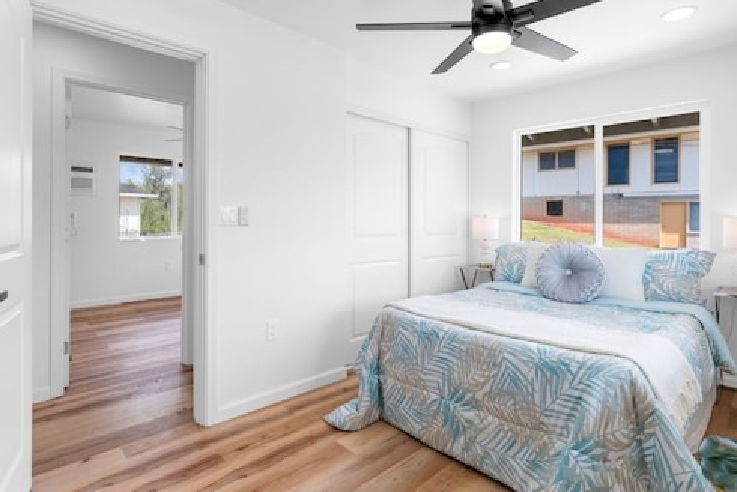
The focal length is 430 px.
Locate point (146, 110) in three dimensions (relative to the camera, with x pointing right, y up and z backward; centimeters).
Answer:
(-269, 164, -528)

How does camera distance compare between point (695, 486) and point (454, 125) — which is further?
point (454, 125)

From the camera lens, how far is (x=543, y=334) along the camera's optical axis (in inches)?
78.5

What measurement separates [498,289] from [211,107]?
235 cm

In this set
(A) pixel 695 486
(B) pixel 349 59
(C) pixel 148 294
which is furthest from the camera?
(C) pixel 148 294

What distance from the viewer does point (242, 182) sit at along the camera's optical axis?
2640 millimetres

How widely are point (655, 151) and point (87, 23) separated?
4.00m

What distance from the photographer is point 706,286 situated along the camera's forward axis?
3095 mm

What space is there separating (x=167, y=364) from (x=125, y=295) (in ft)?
10.3

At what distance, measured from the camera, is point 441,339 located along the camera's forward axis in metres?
2.19

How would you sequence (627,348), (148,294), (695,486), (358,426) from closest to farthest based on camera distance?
(695,486), (627,348), (358,426), (148,294)

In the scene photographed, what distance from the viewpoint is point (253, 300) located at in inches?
107

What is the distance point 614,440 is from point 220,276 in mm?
2122

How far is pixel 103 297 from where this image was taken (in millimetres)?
5953

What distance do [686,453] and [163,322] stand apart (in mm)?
5041

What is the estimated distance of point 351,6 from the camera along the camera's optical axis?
254 cm

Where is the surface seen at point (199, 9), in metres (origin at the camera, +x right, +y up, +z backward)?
(-0.95, 1.34, -2.45)

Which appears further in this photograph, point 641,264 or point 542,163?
point 542,163

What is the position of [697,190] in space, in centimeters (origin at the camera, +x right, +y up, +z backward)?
(255, 43, -325)

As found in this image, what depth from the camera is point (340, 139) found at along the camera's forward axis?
319 centimetres

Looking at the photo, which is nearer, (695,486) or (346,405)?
(695,486)

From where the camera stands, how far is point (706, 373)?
7.26 ft

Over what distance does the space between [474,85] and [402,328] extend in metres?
2.58
